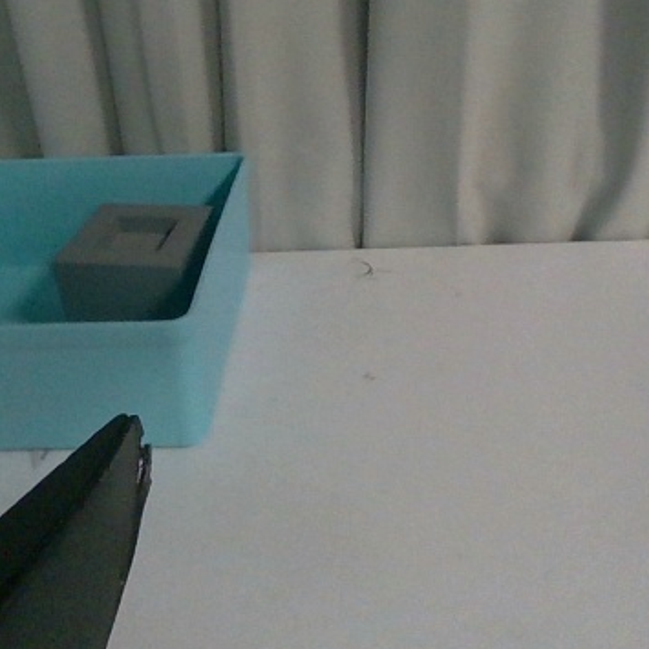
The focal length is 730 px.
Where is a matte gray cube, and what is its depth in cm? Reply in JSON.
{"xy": [121, 271], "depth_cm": 48.4}
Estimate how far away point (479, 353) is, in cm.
53.4
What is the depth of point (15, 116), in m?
0.597
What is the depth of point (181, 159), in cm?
57.5
